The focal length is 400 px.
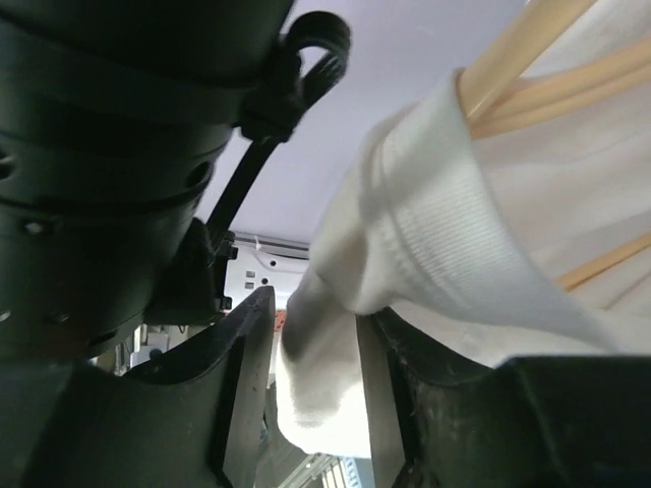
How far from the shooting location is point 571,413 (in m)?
0.031

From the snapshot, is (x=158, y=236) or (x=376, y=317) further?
(x=376, y=317)

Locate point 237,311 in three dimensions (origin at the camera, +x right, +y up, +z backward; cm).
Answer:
(-2.4, -1.8, -11.5)

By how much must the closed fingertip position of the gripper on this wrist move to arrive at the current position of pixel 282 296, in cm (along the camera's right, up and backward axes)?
(-3.3, -2.6, -22.1)

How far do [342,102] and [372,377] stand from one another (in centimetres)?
51.4

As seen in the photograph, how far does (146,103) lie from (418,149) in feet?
0.179

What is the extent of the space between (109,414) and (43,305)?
43mm

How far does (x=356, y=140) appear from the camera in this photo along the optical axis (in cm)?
60.8

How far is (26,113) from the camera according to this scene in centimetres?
4.5

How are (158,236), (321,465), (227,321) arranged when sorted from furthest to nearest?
(321,465) → (227,321) → (158,236)

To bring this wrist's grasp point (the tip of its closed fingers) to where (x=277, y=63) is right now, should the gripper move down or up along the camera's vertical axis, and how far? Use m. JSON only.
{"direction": "up", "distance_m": 0.050}

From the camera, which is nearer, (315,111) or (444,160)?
(444,160)

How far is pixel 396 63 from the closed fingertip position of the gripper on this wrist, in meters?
0.481

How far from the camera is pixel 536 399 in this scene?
0.108 ft

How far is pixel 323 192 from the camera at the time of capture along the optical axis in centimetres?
66.8

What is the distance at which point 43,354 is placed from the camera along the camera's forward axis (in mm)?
82

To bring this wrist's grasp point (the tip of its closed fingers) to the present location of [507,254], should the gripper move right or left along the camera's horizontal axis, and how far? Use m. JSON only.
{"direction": "right", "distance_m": 0.040}

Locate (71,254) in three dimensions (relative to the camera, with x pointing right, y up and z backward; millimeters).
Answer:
(-41, -1, -65)

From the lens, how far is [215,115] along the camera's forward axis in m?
0.058

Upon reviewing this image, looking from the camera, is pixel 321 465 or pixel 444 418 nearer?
pixel 444 418

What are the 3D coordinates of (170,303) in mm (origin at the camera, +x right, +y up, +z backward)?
(-40, -15, -107)

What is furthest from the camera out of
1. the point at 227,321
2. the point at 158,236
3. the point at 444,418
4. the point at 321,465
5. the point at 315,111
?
the point at 321,465

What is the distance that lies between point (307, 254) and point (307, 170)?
0.179 meters

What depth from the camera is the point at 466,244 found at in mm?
81

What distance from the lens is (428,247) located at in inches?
3.35
